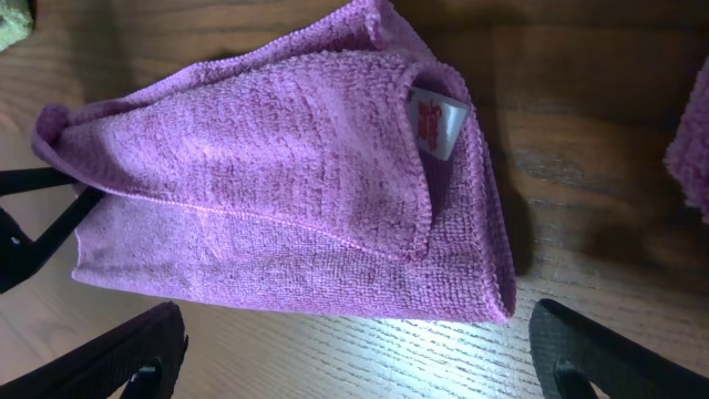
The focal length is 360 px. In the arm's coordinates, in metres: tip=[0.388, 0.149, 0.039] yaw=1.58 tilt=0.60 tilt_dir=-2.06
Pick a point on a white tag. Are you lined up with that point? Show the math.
White tag: at (439, 112)
Where the gripper would land if lowered vertically: (399, 288)
Offset right in the picture ≈ 0.013 m
Offset up in the picture ≈ 0.057 m
Picture right, in the arm's axes = (cos(yaw), sin(yaw)) = (cos(1.58), sin(1.58)) = (-0.009, 1.000)
Picture up, in the arm's axes = (-sin(yaw), cos(yaw)) = (-1.000, -0.009)
Move = offset right × picture right + offset up × picture up = 0.013 × (-0.009, 1.000) + 0.057 × (-1.000, -0.009) = (-0.057, 0.012) m
Target = tip + move = (0.388, 0.149) + (-0.057, 0.012) = (0.331, 0.161) m
Distance to move = √((-0.057)² + 0.012²) = 0.058 m
Lined up (within 0.02 m)? 0.058 ≥ 0.02, so no
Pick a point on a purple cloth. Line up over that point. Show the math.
Purple cloth: at (279, 210)
Where the gripper would land if lowered vertically: (399, 288)
Offset right in the picture ≈ -0.055 m
Offset up in the picture ≈ 0.021 m
Picture right, in the arm's axes = (cos(yaw), sin(yaw)) = (cos(1.58), sin(1.58)) = (-0.009, 1.000)
Picture up, in the arm's axes = (-sin(yaw), cos(yaw)) = (-1.000, -0.009)
Move = offset right × picture right + offset up × picture up = -0.055 × (-0.009, 1.000) + 0.021 × (-1.000, -0.009) = (-0.021, -0.055) m
Target = tip + move = (0.388, 0.149) + (-0.021, -0.055) = (0.367, 0.094) m
Distance to move = √((-0.021)² + (-0.055)²) = 0.059 m
Lined up to begin with (within 0.02 m)? 0.059 ≥ 0.02, so no
